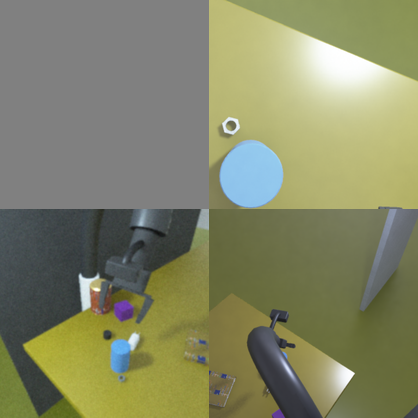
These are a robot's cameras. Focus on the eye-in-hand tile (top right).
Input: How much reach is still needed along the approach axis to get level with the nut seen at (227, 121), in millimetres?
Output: 163 millimetres
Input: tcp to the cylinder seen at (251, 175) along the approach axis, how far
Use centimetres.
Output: 8.5 centimetres
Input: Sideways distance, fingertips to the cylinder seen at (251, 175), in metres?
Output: left: 0.023 metres
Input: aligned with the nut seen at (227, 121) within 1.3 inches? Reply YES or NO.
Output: NO
